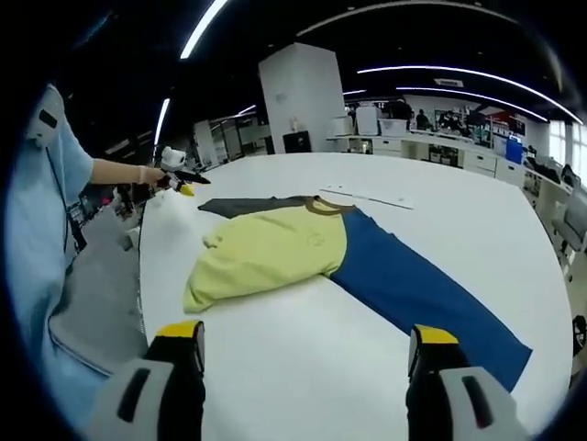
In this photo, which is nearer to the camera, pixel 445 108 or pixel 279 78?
pixel 279 78

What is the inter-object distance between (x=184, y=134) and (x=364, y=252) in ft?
20.415

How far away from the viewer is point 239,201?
626mm

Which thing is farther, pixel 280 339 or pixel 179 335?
pixel 280 339

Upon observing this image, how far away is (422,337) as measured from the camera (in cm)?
8.0

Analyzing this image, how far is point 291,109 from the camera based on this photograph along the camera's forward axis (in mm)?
2625

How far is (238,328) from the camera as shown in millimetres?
216

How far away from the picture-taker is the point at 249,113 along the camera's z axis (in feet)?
16.557

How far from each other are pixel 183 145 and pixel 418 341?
630.1 centimetres

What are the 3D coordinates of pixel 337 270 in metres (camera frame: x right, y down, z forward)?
(0.048, 0.051, 0.273)

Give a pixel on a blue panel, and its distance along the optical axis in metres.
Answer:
[413,294], 0.212 metres

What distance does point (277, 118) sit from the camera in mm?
2874

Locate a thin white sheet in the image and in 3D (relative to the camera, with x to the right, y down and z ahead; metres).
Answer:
(367, 197), at (0.169, -0.101, 0.491)

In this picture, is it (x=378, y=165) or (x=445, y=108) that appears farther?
(x=445, y=108)

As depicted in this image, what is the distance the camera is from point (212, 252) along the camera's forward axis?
0.297 m

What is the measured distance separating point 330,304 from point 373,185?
0.452 m

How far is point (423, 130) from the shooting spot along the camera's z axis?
3821 mm

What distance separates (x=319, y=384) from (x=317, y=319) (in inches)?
3.23

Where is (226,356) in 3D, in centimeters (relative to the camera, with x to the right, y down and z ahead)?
(-9.1, 14.1, 18.1)

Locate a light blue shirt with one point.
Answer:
[46,184]
